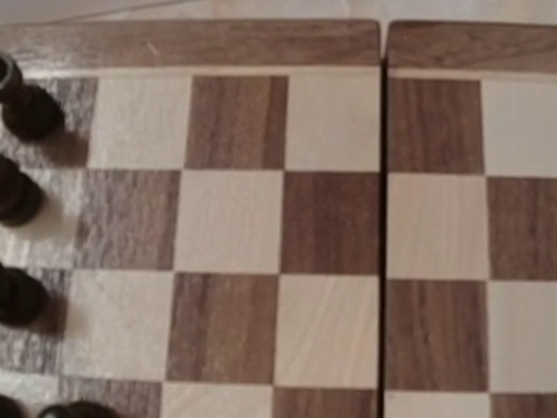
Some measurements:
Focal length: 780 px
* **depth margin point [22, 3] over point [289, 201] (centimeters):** 4.3
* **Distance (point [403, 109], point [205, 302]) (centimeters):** 8.0
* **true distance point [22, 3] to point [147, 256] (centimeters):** 11.0
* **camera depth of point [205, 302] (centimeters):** 21.4
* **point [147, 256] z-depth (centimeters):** 22.0
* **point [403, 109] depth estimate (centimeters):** 22.7
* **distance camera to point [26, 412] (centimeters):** 20.9
